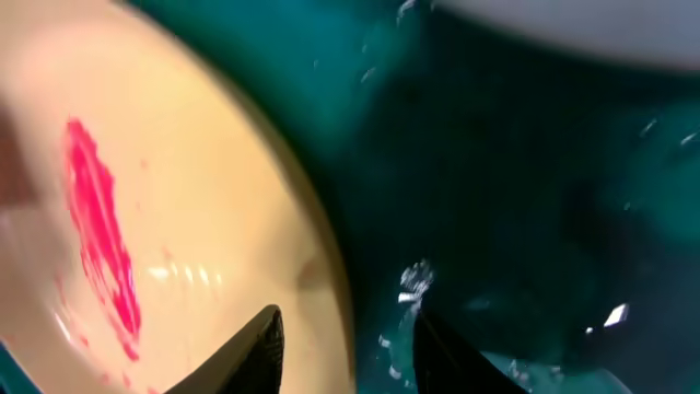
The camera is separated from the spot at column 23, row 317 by 17.1cm.
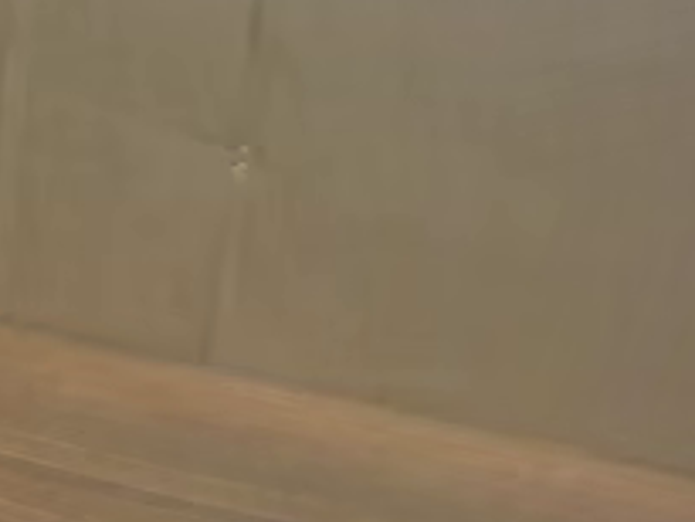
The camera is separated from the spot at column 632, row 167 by 60.3cm.
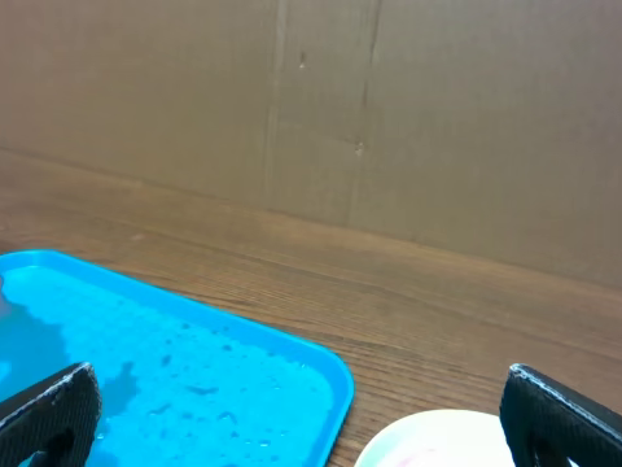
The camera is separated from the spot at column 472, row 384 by 36.9cm.
